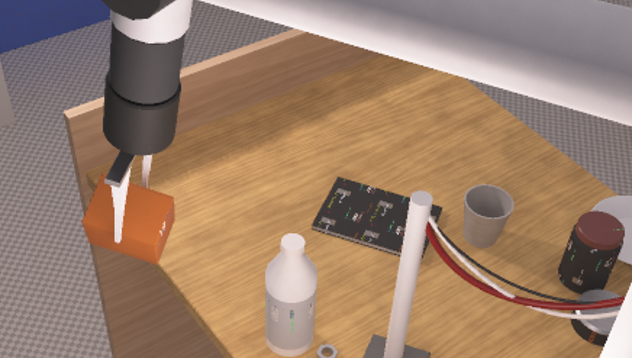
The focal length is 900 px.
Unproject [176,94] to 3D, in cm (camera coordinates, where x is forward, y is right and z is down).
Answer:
(78.5, -12.1, -7.2)

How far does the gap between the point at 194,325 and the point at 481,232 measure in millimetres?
792

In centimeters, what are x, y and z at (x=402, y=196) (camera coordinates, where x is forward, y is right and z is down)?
(145.6, 14.0, 2.8)

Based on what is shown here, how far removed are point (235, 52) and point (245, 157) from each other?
0.588 feet

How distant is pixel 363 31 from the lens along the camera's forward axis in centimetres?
57.7

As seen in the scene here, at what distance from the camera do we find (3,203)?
8.487 ft

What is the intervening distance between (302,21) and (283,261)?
0.561 metres

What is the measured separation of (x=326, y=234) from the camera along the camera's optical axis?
4.588 ft

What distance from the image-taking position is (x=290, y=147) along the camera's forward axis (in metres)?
1.548

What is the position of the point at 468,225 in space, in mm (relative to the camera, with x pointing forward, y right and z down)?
(1368, 235, 71)

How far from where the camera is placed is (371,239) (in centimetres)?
138.0

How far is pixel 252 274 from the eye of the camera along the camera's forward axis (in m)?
1.330

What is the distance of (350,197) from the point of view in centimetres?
144.8

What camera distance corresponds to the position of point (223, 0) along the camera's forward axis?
2.088ft

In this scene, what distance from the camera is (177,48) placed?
73.9 centimetres
